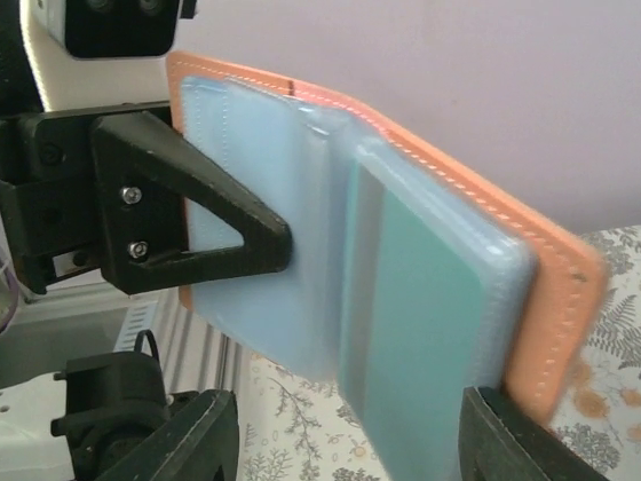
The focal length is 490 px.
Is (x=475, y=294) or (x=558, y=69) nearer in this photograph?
(x=475, y=294)

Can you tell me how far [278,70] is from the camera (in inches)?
20.83

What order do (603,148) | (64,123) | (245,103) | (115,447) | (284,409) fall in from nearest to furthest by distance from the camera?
(245,103) < (64,123) < (115,447) < (284,409) < (603,148)

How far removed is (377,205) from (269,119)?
0.153ft

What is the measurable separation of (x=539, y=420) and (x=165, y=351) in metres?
0.55

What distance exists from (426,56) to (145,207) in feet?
1.43

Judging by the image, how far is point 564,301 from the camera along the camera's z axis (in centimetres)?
7.6

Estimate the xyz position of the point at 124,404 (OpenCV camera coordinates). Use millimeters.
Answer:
(-137, 115, 350)

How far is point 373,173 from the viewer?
113mm

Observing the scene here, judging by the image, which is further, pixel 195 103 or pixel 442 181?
pixel 195 103

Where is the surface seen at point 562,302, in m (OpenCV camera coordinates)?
(0.039, 0.010, 0.076)

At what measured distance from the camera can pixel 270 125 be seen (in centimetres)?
14.0

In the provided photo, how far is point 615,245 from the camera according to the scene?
0.60m

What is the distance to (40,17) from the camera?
160 mm

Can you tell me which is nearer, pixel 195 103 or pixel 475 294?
pixel 475 294

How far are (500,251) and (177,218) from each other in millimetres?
134

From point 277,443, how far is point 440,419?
394 mm

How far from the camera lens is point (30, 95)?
0.22 m

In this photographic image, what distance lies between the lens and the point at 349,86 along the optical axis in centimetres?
54.3

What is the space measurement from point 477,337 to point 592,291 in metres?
0.02

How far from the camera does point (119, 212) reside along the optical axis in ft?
0.58

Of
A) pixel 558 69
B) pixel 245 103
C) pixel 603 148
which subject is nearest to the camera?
pixel 245 103

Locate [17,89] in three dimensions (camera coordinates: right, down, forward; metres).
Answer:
(-0.130, -0.065, 0.216)
